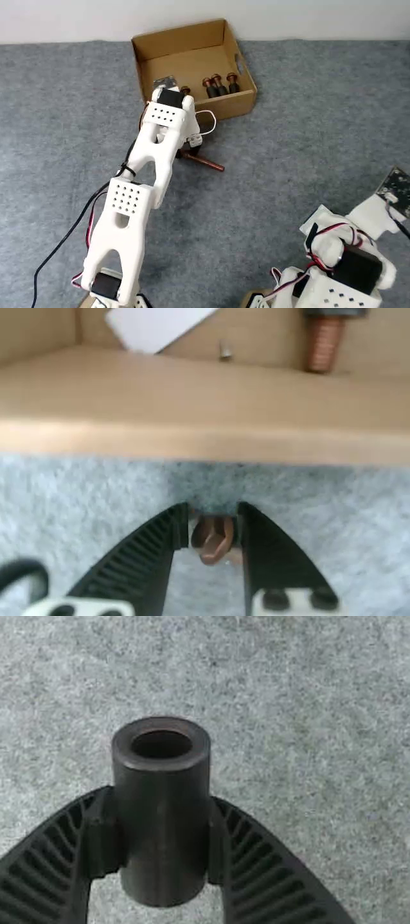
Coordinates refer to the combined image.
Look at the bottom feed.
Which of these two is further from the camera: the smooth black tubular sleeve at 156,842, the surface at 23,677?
The surface at 23,677
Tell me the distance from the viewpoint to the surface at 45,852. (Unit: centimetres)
10.8 centimetres
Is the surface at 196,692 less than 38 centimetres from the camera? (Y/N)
Y
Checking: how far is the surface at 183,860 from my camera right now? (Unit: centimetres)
12.3 centimetres
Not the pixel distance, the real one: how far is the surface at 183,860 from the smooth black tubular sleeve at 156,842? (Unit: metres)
0.008 metres
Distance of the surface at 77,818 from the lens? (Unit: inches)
4.7 inches
